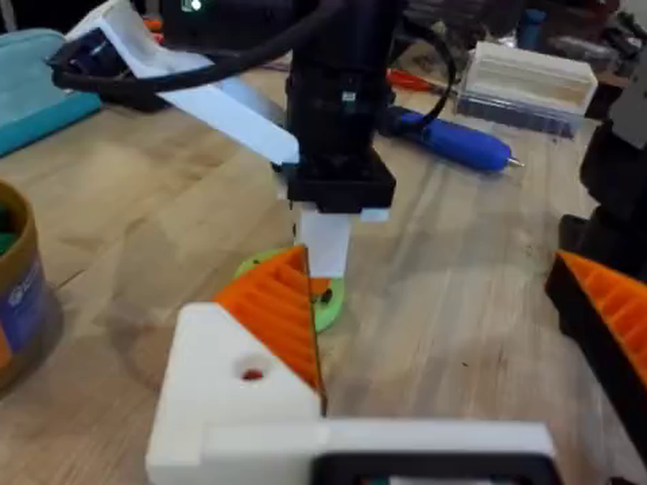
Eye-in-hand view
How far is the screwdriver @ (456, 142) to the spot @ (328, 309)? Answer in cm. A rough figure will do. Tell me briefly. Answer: Roughly 35 cm.
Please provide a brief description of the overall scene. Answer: The image shows a cluttered work surface with robotic equipment, including black components with cables and ridged orange gripper pads in the foreground. A green item lies beneath the equipment, and various tools and containers are arranged around it. The background is crowded and somewhat blurred.
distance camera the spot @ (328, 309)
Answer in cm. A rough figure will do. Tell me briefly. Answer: 37 cm, roughly.
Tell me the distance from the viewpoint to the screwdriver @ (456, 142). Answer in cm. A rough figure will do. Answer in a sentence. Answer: The depth is 63 cm.
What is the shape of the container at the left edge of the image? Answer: Round, like a cylinder
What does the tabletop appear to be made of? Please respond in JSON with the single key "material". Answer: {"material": "wood"}
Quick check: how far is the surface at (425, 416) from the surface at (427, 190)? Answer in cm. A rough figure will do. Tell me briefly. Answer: About 31 cm.
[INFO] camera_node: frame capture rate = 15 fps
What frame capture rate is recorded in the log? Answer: The recorded frame capture rate is 15 fps.
